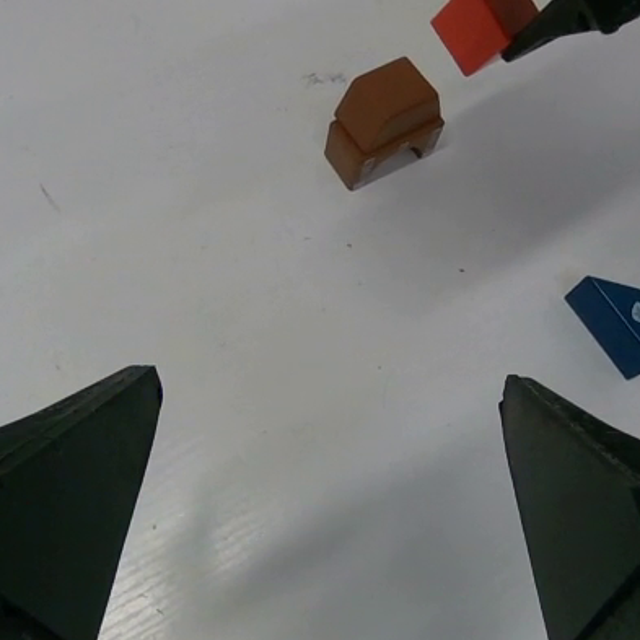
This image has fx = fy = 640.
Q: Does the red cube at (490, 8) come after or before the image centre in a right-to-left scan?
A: before
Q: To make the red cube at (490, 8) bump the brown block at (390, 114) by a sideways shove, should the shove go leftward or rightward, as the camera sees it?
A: leftward
